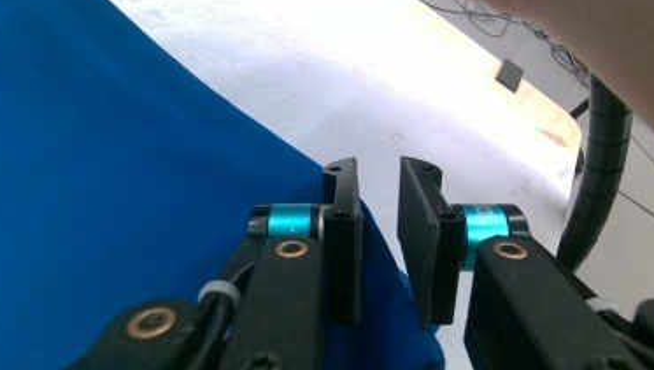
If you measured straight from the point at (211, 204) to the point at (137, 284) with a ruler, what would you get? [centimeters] Looks like 3.4 centimeters.
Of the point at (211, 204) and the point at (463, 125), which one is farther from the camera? The point at (463, 125) is farther.
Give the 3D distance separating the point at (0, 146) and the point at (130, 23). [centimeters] They're about 8.8 centimeters apart.
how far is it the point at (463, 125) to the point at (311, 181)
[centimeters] ~12.0 centimeters
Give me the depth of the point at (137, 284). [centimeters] Estimated at 9.7 centimeters.
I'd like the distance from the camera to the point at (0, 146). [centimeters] 10.3 centimeters from the camera.
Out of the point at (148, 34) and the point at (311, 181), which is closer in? The nearer one is the point at (311, 181).
